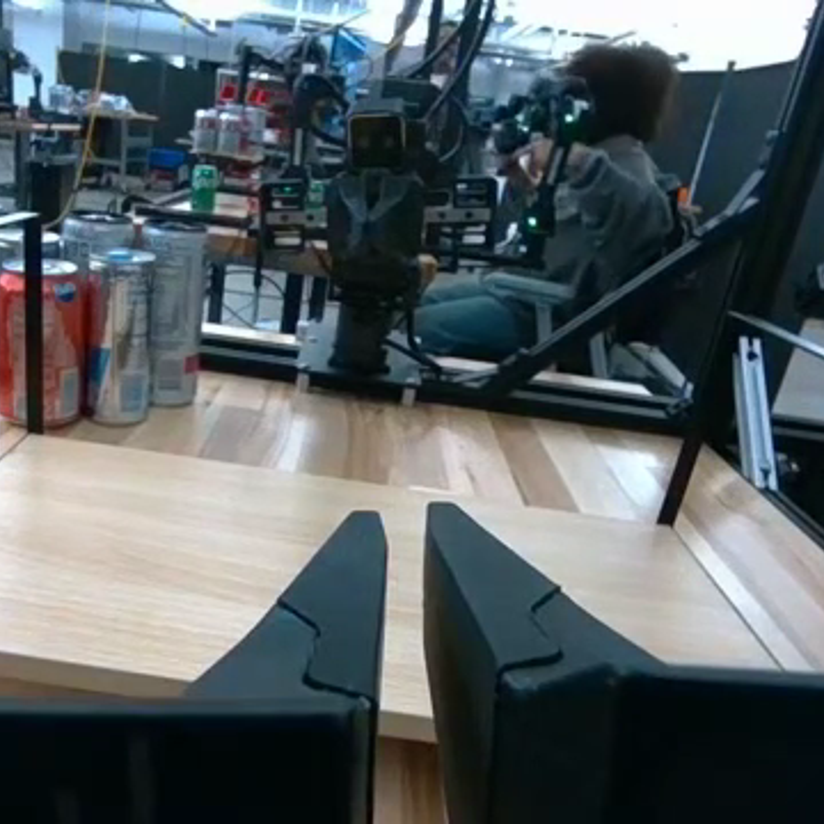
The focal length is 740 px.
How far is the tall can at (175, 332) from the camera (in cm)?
64.5
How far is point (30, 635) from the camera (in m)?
0.289
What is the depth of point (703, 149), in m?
3.766
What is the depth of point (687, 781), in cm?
3.8
